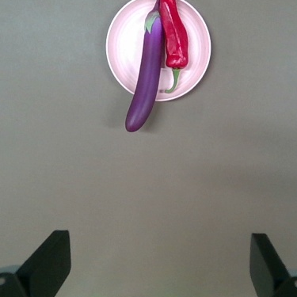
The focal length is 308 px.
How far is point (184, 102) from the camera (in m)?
0.624
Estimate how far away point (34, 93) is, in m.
0.621
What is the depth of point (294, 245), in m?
0.680
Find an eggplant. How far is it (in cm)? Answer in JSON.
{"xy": [145, 83], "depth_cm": 55.6}
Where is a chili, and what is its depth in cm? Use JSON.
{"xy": [174, 33], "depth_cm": 56.0}
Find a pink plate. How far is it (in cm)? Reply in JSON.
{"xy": [120, 33], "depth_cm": 58.9}
